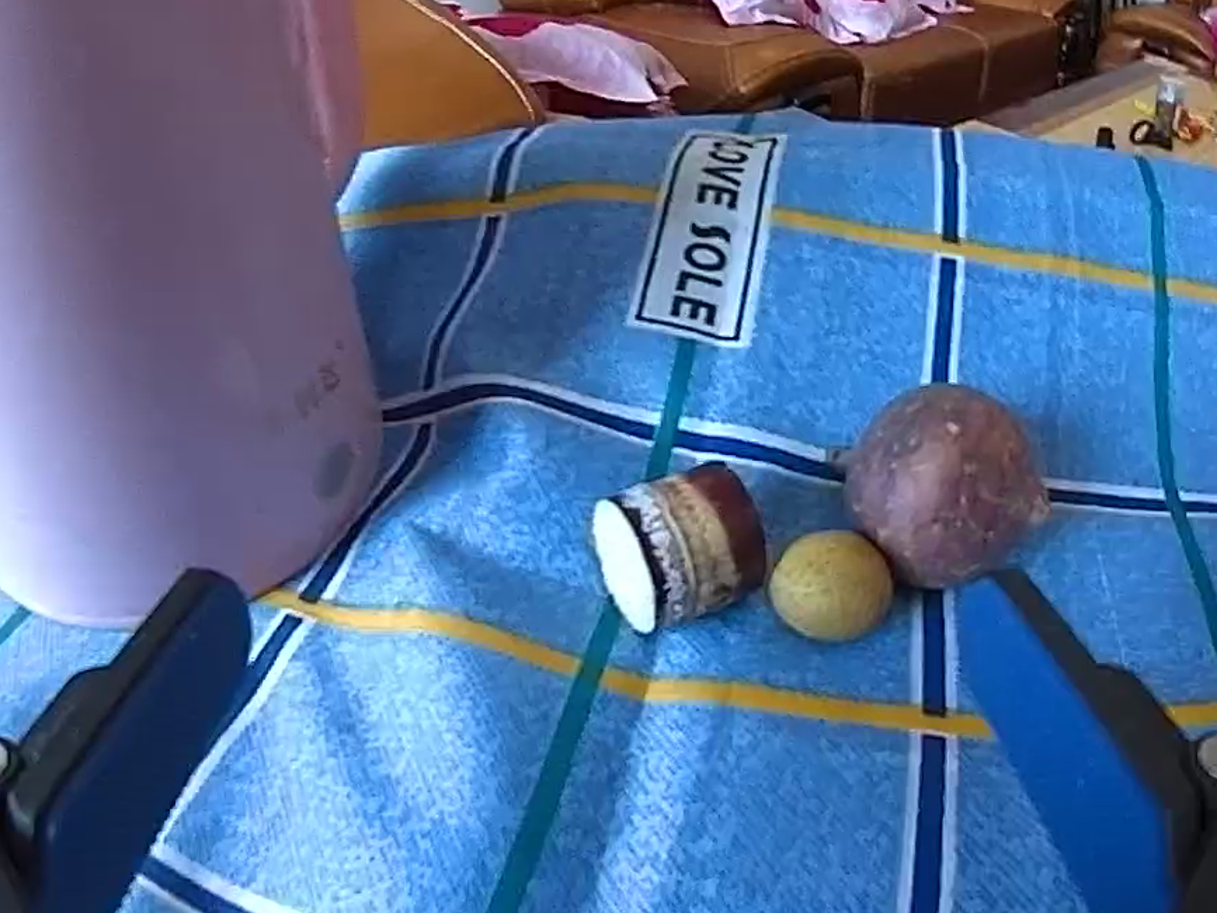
Question: To bring the round purple fruit near (945, 485) to the cut brown-skinned chunk, is the motion to the right or to the left in the image?
Answer: Left

Question: Would the cut brown-skinned chunk be too wide to fit between fingers spread 0.07 m apart?
Answer: No

Question: Holding the camera still, in which sideways direction must the small yellow-green fruit near (830, 583) be moved to be centred in the image?
Answer: Left

